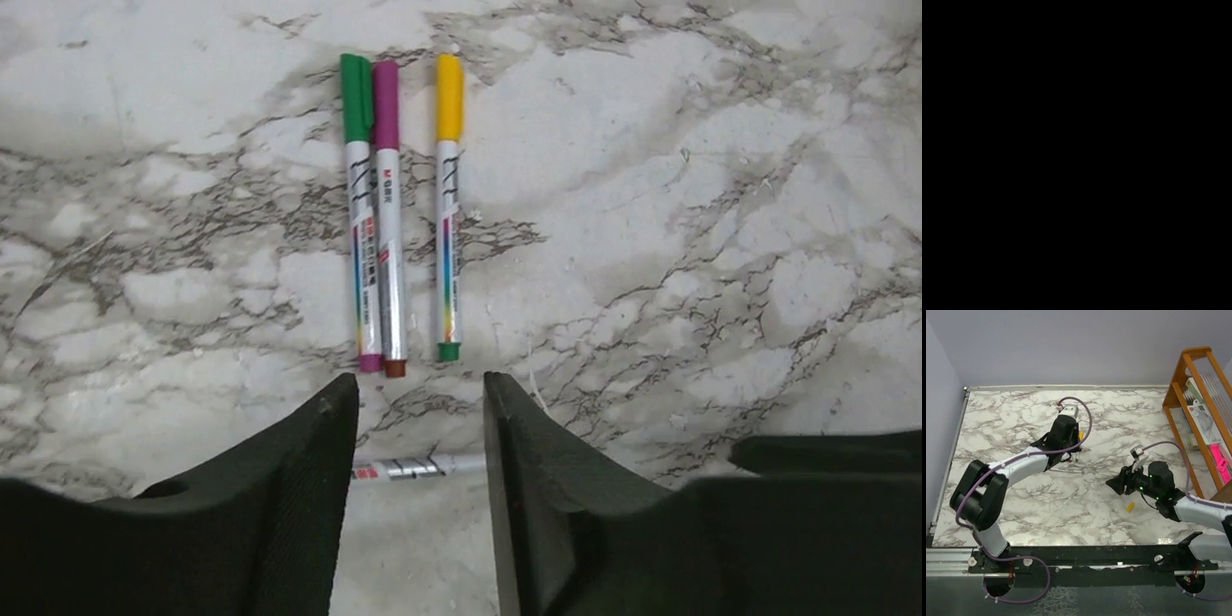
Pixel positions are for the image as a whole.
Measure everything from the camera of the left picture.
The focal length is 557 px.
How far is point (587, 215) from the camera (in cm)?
28.2
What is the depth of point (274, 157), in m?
0.24
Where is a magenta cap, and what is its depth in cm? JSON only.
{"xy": [385, 90], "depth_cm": 24.6}
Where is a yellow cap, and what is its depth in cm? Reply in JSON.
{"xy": [449, 97], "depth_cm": 25.6}
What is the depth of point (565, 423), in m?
0.27
